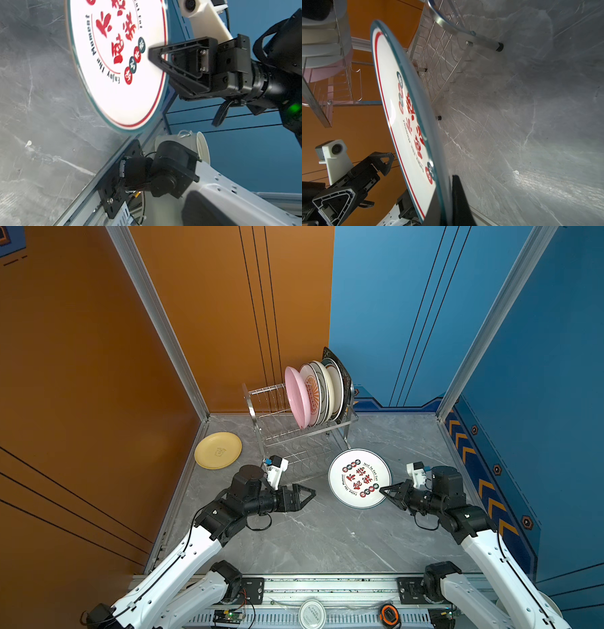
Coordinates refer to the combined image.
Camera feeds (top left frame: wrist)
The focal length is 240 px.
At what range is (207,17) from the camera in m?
0.35

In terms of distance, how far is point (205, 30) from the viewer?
1.169 ft

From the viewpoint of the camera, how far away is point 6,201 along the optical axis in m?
0.29

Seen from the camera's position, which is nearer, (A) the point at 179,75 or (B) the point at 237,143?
(A) the point at 179,75

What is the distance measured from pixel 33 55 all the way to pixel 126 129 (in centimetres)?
24.5

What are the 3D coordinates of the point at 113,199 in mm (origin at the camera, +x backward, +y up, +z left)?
(-507, -161, 79)

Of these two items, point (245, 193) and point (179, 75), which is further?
point (245, 193)

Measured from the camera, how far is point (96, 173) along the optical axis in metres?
0.48

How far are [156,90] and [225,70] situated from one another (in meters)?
0.09

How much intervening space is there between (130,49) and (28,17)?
23.5 cm

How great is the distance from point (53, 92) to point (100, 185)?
0.642 ft

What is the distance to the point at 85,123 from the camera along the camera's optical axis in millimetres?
472

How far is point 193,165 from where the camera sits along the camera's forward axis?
506 millimetres

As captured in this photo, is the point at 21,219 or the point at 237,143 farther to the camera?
the point at 237,143

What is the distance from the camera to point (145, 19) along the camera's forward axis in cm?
28.3

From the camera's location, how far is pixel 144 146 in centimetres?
68.8

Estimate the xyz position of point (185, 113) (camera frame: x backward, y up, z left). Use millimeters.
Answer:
(-829, 3, -96)

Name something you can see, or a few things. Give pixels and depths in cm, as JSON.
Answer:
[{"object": "character plate", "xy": [116, 17], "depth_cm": 22.6}]
